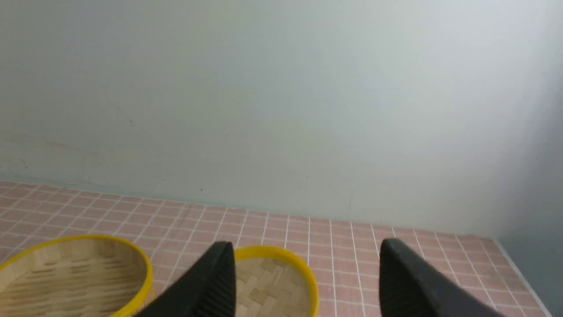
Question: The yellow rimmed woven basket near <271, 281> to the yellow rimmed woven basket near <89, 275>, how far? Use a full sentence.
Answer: In the real scene, the yellow rimmed woven basket near <271, 281> and the yellow rimmed woven basket near <89, 275> are separated by 29.4cm, point to point.

